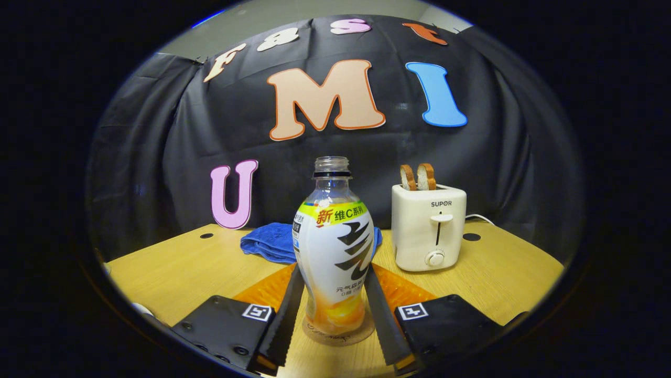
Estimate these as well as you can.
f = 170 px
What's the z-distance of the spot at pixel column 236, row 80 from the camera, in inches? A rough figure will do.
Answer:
20
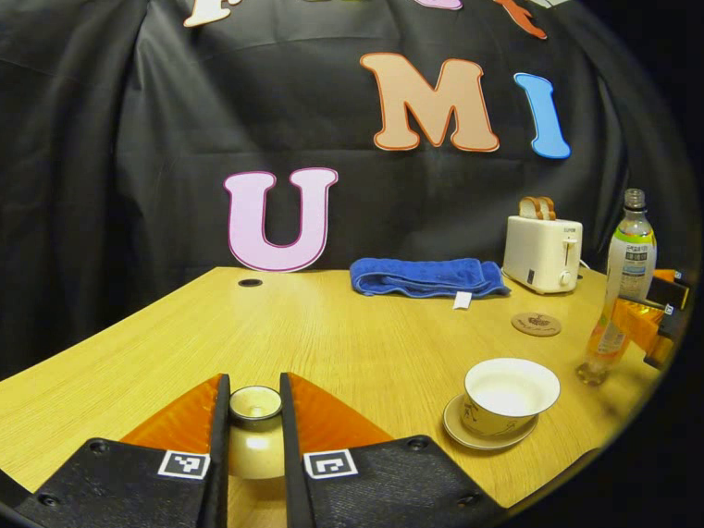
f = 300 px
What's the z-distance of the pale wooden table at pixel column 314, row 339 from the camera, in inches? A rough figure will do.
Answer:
15
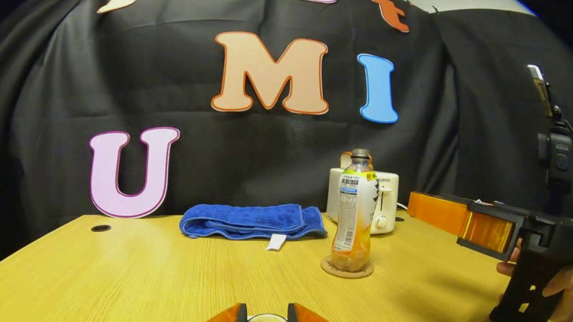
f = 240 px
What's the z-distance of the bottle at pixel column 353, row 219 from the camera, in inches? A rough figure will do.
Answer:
12
